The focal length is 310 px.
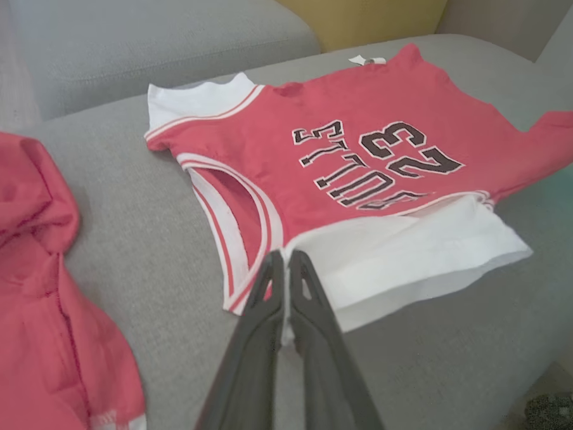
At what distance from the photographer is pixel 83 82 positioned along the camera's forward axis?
49.8 centimetres

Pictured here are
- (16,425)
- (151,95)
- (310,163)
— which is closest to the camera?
(16,425)

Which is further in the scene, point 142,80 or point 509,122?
point 142,80

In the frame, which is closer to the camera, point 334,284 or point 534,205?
point 334,284

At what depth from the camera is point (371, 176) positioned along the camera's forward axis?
0.998ft

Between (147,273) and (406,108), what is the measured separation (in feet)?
1.155

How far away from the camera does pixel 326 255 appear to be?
0.368 feet

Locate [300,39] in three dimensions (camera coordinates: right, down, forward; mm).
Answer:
(30, -377, 682)

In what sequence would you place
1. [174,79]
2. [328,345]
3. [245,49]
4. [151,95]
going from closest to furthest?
[328,345] → [151,95] → [174,79] → [245,49]

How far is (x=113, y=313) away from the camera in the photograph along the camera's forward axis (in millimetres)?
210

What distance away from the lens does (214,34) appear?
598 mm

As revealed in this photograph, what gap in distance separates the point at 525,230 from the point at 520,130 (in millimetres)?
177

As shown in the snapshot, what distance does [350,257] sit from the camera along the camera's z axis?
0.114 metres

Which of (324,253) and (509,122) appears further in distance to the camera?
(509,122)

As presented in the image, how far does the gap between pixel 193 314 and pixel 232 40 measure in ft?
1.841

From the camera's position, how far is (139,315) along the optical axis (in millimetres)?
211

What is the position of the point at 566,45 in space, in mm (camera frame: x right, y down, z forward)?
(742, -450, 806)

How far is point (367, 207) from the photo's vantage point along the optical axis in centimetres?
27.1

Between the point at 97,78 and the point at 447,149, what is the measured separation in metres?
0.530

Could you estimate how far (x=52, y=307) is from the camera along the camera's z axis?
0.640ft

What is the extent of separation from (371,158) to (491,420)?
0.248 m

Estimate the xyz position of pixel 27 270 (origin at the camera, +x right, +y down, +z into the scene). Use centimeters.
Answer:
(-18.2, 3.9, 21.1)
